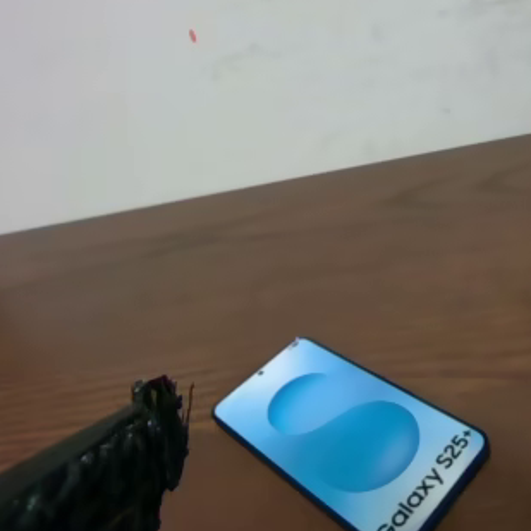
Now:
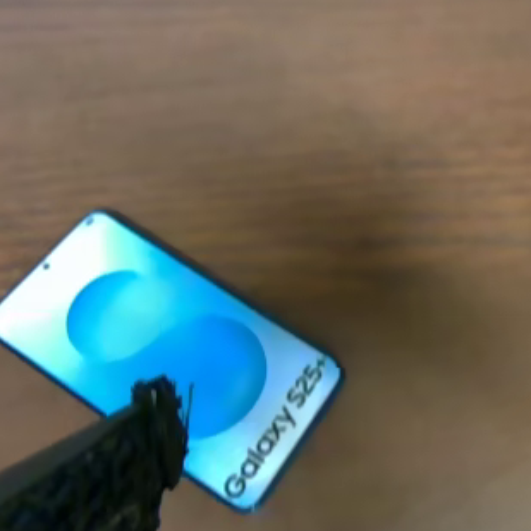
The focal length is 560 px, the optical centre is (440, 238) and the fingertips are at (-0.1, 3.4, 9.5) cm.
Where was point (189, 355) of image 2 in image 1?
[356, 429]
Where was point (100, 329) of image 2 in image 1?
[292, 412]
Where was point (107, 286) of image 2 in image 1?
[301, 383]
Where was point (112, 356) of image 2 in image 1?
[299, 431]
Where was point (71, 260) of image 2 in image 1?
[278, 368]
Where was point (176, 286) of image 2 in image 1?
[351, 382]
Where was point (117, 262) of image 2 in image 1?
[310, 367]
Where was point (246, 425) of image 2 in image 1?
[399, 483]
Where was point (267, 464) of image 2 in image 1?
[415, 515]
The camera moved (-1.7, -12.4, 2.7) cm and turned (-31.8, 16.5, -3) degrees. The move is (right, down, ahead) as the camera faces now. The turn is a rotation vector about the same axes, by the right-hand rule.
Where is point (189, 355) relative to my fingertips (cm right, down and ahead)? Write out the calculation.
In image 1: (356, 429)
Lens distortion: small
With the camera's turn undone = (356, 429) rotated by (31.8, -16.5, 3) degrees = (177, 100)
Disparity in y = 100 − 355 = -255 px
Pixels from centre = 100 − 238 = -138 px
Depth = (focal length × move down − pixels from centre × move ahead) ÷ disparity = (560 × (-12.4) − (-138) × 2.7) ÷ (-255) = (-6944 − (-372.6)) ÷ (-255) = -6571.4 ÷ (-255) = 25.8 cm
Right of the camera = (x − centre x) × depth ÷ focal length = (189 − 440) × 25.8 ÷ 560 = -11.6 cm
Down from the camera = (y − centre y) × depth ÷ focal length = (355 − 238) × 25.8 ÷ 560 = 5.4 cm
Offset = (right, down, depth) − fingertips = (-11.6, 5.4, 25.8) − (-0.1, 3.4, 9.5) = (-11.5, 2.0, 16.3) cm
Between the fingers? no
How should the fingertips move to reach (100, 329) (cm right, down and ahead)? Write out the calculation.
In image 1: (292, 412)
Lens distortion: small
With the camera's turn undone = (292, 412) rotated by (31.8, -16.5, 3) degrees = (97, 78)
Disparity in y = 78 − 329 = -251 px
Pixels from centre = 78 − 238 = -160 px
Depth = (focal length × move down − pixels from centre × move ahead) ÷ disparity = (560 × (-12.4) − (-160) × 2.7) ÷ (-251) = (-6944 − (-432)) ÷ (-251) = -6512 ÷ (-251) = 25.9 cm
Right of the camera ≈ -15.9 cm
Down from the camera ≈ 4.3 cm
Offset = (right, down, depth) − fingertips = (-15.9, 4.3, 25.9) − (-0.1, 3.4, 9.5) = (-15.8, 0.9, 16.4) cm
Between the fingers? no
